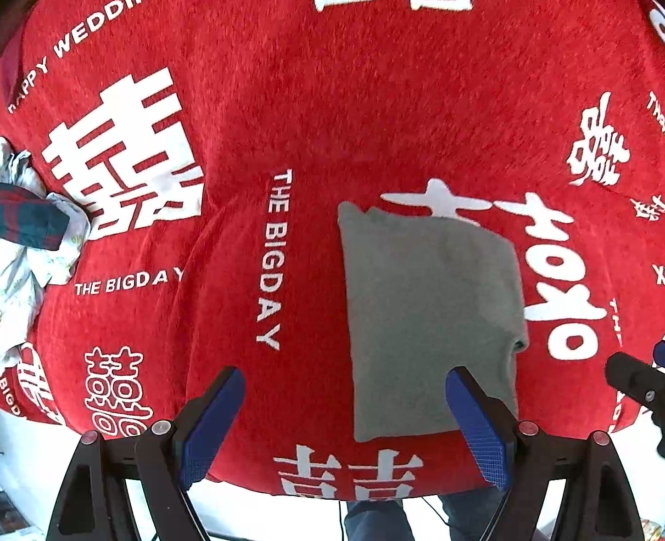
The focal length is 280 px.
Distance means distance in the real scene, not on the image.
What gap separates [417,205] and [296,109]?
24.5 centimetres

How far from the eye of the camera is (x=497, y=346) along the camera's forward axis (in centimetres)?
29.8

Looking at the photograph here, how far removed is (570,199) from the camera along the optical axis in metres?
0.43

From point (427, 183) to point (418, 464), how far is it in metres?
0.45

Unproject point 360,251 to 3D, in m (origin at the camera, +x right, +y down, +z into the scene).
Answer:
(0.037, -0.024, 0.369)

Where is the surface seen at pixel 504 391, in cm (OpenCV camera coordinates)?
(21.3, 14.6, 28.0)

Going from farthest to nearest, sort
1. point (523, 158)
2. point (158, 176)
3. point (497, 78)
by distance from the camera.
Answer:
point (158, 176) > point (523, 158) > point (497, 78)

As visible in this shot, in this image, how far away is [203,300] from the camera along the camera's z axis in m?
0.44

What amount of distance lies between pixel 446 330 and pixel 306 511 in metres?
1.01

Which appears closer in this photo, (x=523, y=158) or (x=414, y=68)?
(x=414, y=68)

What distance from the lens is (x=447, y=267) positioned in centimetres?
34.7

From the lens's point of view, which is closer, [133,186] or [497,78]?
[497,78]

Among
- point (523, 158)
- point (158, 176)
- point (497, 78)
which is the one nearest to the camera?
point (497, 78)

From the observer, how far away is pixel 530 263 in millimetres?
385

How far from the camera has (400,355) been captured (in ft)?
1.02

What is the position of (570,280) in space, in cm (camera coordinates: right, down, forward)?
(41.3, 0.9, 36.4)

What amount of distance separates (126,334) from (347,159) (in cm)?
49.4

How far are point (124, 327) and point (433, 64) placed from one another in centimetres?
64.5

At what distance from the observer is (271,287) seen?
1.353 feet

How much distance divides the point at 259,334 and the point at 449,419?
0.918 ft

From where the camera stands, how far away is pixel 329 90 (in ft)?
1.06

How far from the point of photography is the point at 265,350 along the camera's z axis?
379mm

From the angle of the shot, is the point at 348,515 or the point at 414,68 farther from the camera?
the point at 348,515
